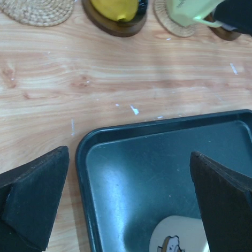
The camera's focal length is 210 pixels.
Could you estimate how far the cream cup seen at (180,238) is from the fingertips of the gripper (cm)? 13.0 centimetres
